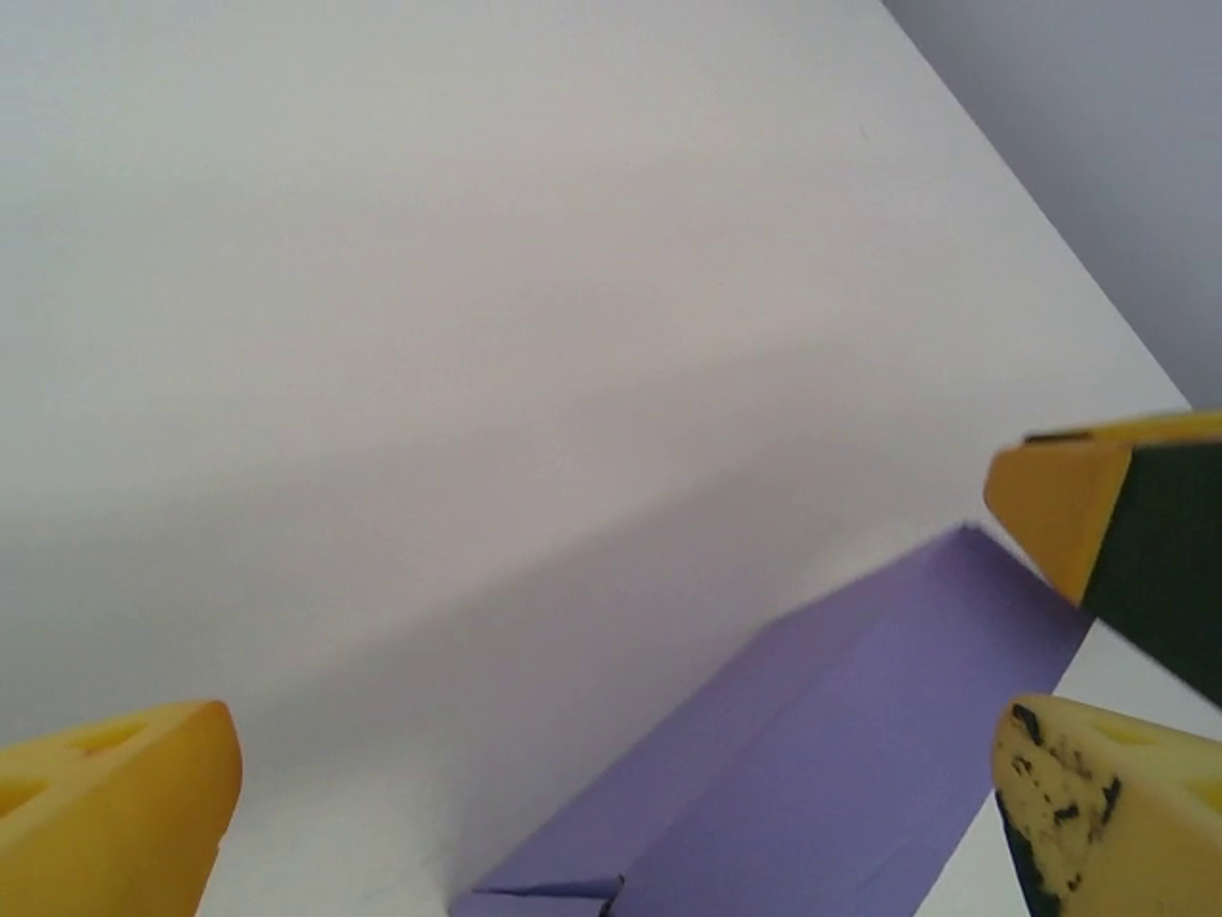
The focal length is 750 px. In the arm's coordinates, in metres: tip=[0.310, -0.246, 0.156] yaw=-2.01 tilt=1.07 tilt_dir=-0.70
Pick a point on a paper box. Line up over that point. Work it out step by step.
Paper box: at (820, 746)
Going straight down, the gripper lands at: (394, 835)
Error right in the image: about 0.063 m
Error up in the image: about 0.011 m
Image right, in the arm's axes = (cos(yaw), sin(yaw)) = (cos(-2.01), sin(-2.01)) = (-0.425, -0.905)
Image up, in the arm's axes = (-sin(yaw), cos(yaw)) = (0.905, -0.425)
Move = error right * image right + error up * image up = 0.063 * (-0.425, -0.905) + 0.011 * (0.905, -0.425) = (-0.017, -0.062) m
New position = tip + move = (0.310, -0.246) + (-0.017, -0.062) = (0.293, -0.308) m
Distance to move = sqrt((-0.017)^2 + (-0.062)^2) = 0.064 m
Already lined up (within 0.02 m)? 0.064 >= 0.02, so no
